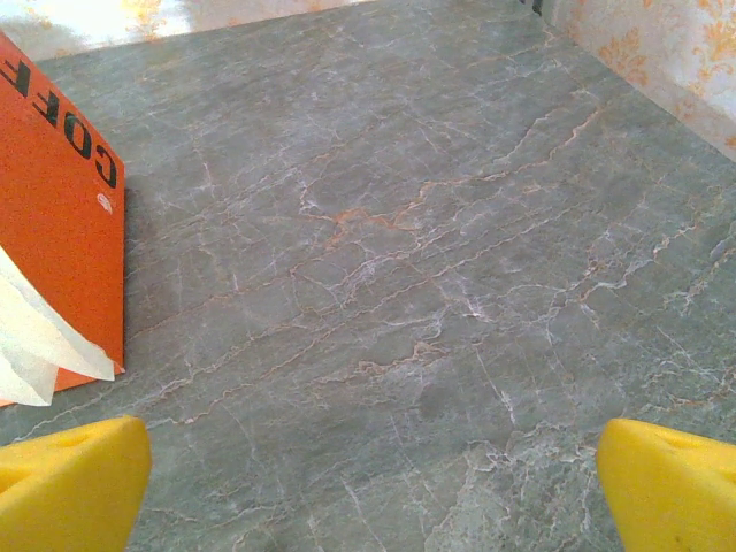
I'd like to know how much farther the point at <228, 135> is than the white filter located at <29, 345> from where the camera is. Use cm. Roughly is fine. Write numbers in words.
thirteen centimetres
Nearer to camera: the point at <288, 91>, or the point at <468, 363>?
the point at <468, 363>
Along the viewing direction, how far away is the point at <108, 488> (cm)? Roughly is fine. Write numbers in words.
eight centimetres
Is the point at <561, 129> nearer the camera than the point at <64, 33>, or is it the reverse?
the point at <561, 129>
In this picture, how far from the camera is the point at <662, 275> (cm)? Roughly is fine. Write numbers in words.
nineteen centimetres
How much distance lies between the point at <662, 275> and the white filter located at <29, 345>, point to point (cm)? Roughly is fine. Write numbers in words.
twenty-four centimetres
